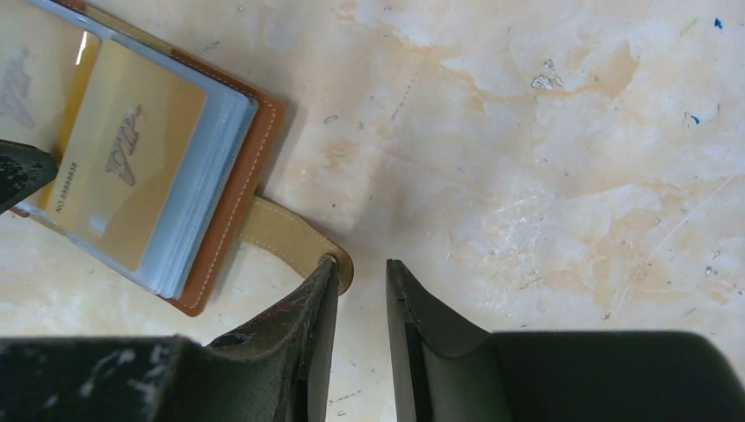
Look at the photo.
sideways offset the gold card at 143,105 vs gripper
I need it in mm. Reply in plain English. Answer: For the gold card at 143,105: 90 mm left.
Forward distance along the tool axis, fingertips to the gold card at 143,105 (mm)? Reply in plain English. Answer: Close to 53 mm.
How far is the fingertip position from the tan strap at 275,229 (mm)? Reply in plain English. Answer: I'd put it at 46 mm.
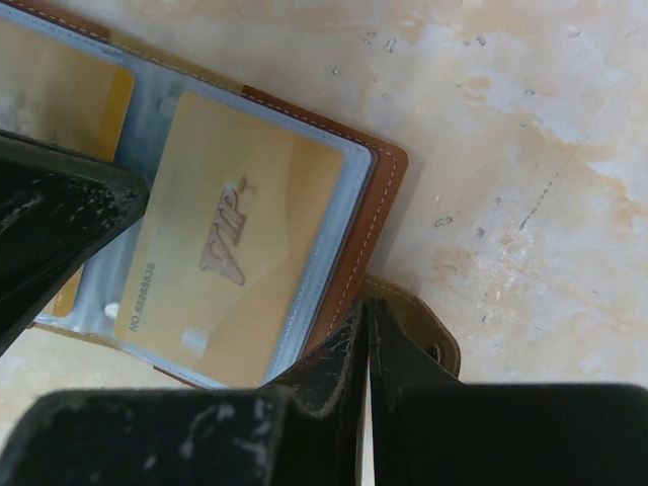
sideways offset the brown wallet at 353,286 vs gripper
I need it in mm. Reply in plain English. Answer: For the brown wallet at 353,286: 5 mm left.
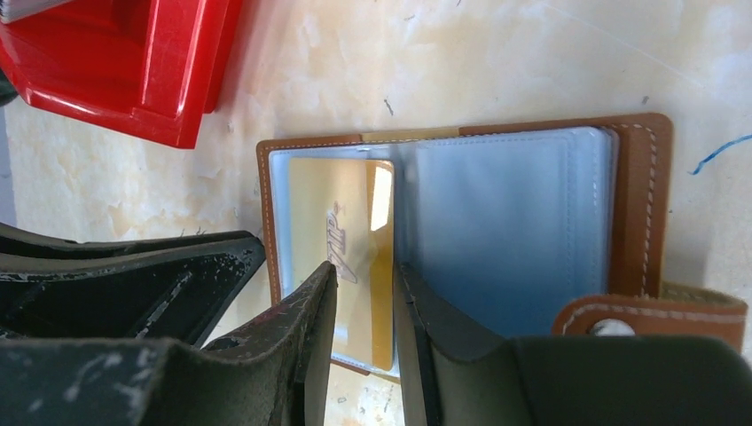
sideways offset the brown card holder at 661,306 vs gripper
I need it in mm. Reply in plain English. Answer: For the brown card holder at 661,306: 74 mm right.
